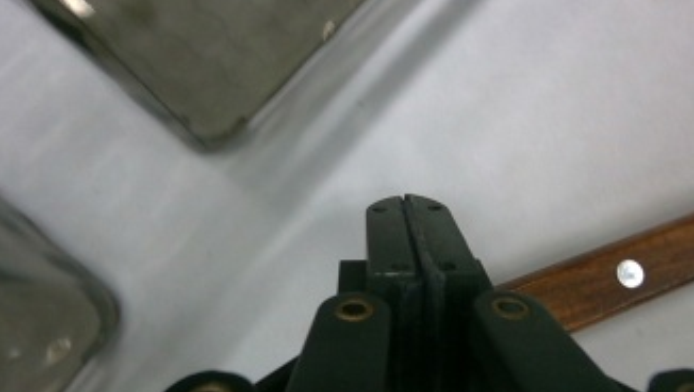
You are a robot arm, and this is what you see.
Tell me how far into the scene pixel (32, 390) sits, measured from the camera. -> Around 9.4 cm.
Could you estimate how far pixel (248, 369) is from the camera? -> 10.7 cm, roughly.
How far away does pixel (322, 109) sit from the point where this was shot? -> Its depth is about 12.2 cm.
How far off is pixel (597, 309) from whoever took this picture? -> It's about 9.5 cm away.
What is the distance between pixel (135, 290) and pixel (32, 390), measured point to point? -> Straight line: 2.8 cm.
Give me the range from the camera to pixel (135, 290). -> 11.3 cm or so.
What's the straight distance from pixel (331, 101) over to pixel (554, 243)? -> Around 6.7 cm.
